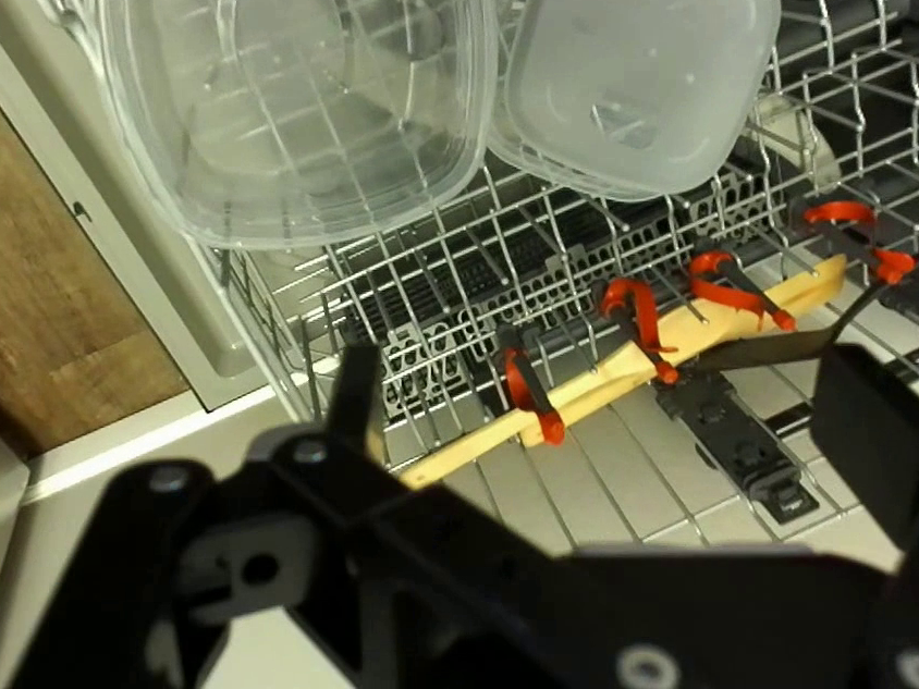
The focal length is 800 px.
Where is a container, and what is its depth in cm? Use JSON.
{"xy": [297, 48], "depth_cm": 46.7}
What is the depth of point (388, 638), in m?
0.099
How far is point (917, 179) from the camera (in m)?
0.616
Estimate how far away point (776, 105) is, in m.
0.597
